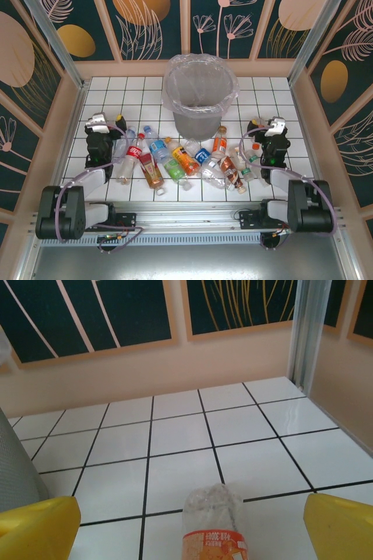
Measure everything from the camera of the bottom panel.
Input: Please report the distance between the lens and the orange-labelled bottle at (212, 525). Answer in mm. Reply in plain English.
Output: From the lens, the orange-labelled bottle at (212, 525) is about 189mm away.
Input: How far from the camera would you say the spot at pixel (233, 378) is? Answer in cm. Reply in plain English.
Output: The spot at pixel (233, 378) lies at roughly 51.6cm from the camera.
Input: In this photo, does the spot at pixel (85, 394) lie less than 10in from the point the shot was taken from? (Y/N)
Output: N.
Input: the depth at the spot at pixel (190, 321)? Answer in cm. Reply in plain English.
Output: In this image, the depth of the spot at pixel (190, 321) is roughly 44.7cm.
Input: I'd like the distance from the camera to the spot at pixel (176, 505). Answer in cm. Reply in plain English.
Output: The camera is separated from the spot at pixel (176, 505) by 27.3cm.
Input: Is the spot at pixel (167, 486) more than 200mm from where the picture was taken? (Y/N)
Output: Y.
